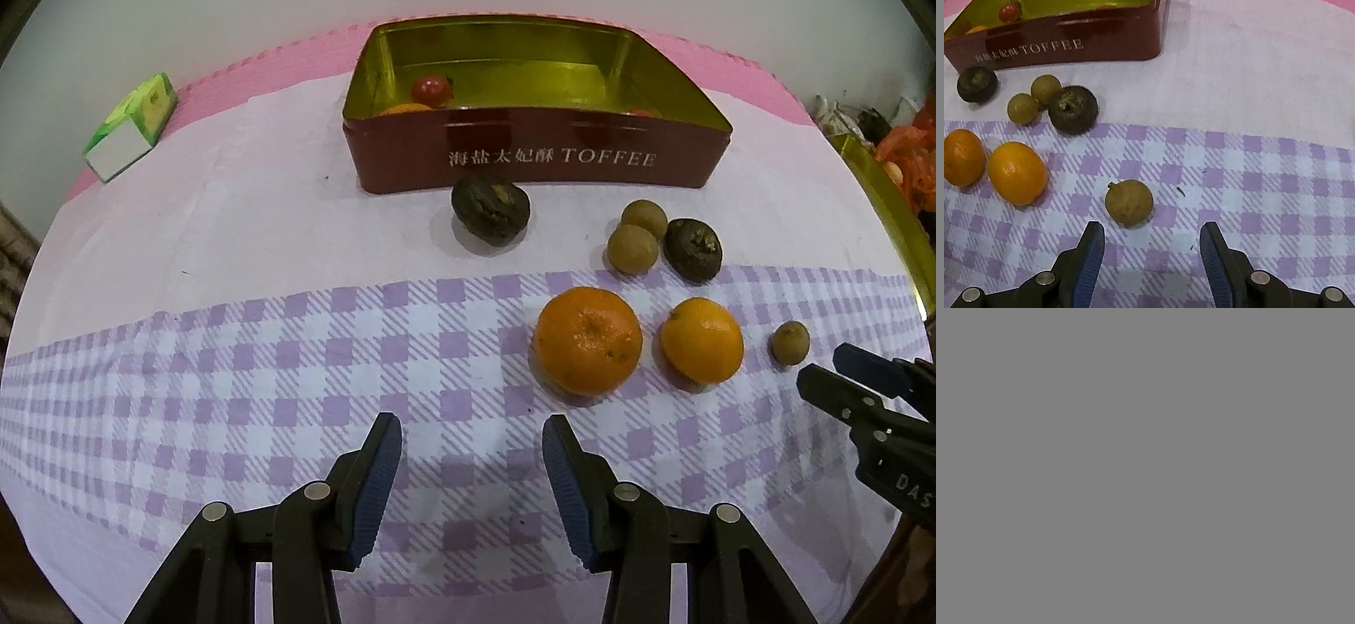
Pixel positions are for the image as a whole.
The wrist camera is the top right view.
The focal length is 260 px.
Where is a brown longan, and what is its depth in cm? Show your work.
Pixel: (1129, 202)
Edges: (1105, 207), (1153, 199)
Apparent span = √((1153 - 1105)² + (207 - 199)²) = 49 px
True span ≈ 2.6 cm
Distance = focal length · true span / apparent span = 260 · 2.6 / 49 = 13.8 cm
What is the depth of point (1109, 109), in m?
0.18
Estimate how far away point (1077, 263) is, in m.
0.09
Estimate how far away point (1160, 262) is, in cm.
13.6
